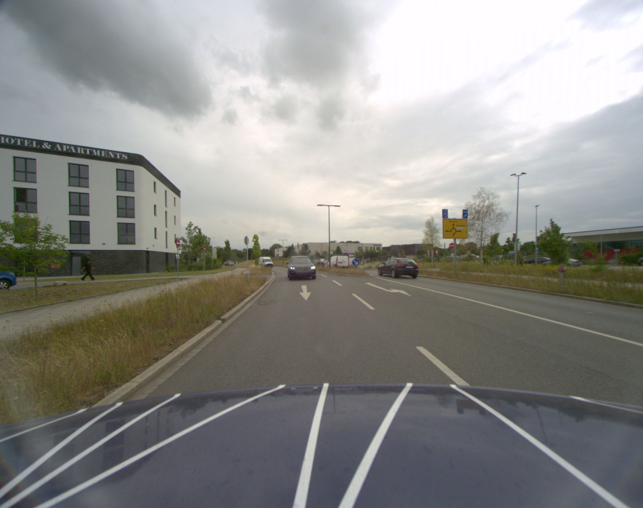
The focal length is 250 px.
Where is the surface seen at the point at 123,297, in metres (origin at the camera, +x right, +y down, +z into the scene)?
(-8.00, 1.78, 10.13)

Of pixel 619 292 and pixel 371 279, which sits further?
pixel 371 279

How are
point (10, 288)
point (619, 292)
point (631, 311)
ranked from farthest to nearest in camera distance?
point (10, 288) > point (619, 292) > point (631, 311)

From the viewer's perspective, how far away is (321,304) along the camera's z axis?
8.58 meters

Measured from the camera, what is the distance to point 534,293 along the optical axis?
9828mm

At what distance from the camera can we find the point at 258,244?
43097 mm

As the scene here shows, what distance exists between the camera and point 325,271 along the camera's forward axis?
82.0 feet

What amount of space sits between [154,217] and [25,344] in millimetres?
35189

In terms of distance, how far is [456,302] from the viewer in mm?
8320

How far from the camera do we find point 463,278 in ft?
48.8

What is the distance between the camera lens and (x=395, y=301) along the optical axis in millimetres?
8574

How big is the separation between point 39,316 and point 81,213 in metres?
29.3

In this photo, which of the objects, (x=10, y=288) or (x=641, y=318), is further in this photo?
(x=10, y=288)

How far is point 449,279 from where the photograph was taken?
15679 mm

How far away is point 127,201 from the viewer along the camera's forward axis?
3033 centimetres

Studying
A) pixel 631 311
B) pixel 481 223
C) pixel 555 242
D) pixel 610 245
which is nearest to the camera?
pixel 631 311

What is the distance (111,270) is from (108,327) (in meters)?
30.7

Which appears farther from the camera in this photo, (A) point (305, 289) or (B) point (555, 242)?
(B) point (555, 242)

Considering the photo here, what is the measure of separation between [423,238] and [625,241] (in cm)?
4422

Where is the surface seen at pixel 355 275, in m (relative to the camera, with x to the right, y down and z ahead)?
(2.60, 1.68, 18.54)

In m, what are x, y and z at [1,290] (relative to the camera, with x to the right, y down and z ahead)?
(-18.62, 2.15, 14.79)

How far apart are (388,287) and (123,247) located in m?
32.0

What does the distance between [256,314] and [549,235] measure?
26.9 metres
